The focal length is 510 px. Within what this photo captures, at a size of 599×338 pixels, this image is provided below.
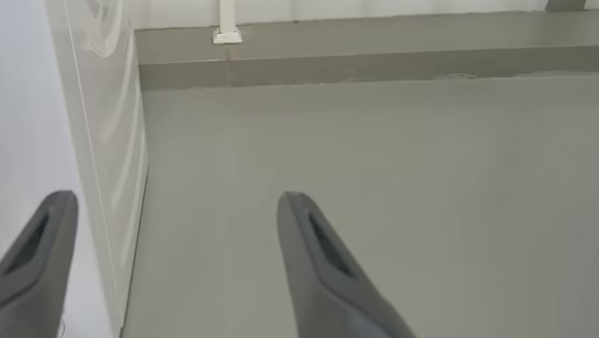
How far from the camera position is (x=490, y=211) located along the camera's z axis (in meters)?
0.950

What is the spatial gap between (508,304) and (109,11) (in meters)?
0.664

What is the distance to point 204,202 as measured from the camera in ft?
2.968

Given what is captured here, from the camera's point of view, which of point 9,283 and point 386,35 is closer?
point 9,283

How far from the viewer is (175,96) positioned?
4.135 ft

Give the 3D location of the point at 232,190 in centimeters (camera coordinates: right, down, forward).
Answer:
(-12.6, 3.9, 93.9)

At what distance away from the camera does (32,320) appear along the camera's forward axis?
7.5cm

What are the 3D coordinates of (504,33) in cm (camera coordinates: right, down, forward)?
(50.9, -35.0, 147.4)

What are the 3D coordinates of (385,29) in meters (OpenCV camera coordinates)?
(0.221, -0.382, 1.489)

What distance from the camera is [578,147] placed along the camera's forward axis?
114.4 centimetres

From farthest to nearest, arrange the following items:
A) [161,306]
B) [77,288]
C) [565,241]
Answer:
[565,241] → [161,306] → [77,288]

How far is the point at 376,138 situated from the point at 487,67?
0.441m

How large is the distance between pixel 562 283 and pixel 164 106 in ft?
2.783

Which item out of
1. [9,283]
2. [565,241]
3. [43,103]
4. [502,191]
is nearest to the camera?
[9,283]

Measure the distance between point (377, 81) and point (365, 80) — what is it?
27 millimetres

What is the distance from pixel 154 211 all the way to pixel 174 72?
527 millimetres

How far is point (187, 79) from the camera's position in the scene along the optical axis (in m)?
1.286

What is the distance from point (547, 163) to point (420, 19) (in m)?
0.645

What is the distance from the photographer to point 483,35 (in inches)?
57.41

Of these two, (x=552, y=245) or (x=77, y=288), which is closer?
(x=77, y=288)

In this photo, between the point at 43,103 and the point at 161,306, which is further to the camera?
the point at 161,306

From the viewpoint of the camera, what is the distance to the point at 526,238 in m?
0.898

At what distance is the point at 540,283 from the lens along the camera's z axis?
0.819 meters
